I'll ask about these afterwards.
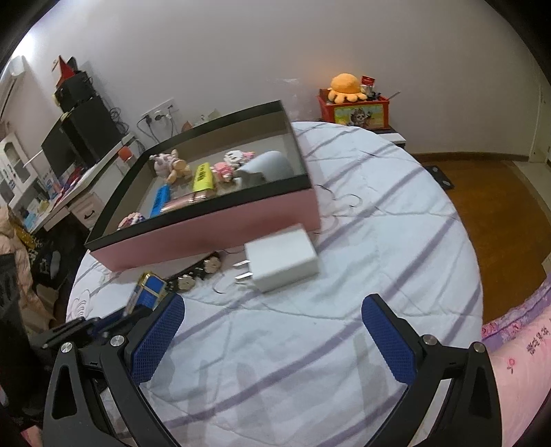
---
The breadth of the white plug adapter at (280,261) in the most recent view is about 51 mm.
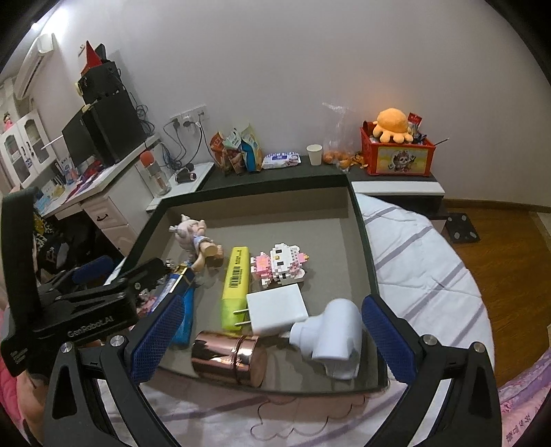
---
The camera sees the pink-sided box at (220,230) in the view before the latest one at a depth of 180 mm.
